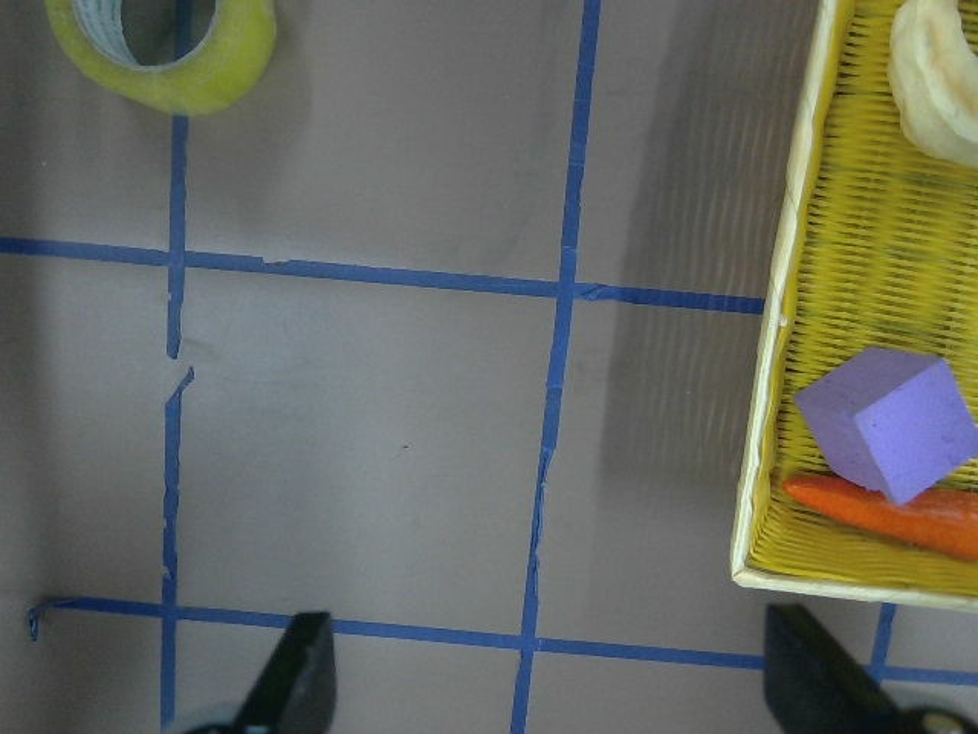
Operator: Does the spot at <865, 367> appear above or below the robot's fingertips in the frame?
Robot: Above
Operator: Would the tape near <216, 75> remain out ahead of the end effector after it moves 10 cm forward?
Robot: Yep
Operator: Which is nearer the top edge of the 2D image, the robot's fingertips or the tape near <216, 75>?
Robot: The tape near <216, 75>
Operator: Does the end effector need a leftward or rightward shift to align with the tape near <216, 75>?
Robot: left
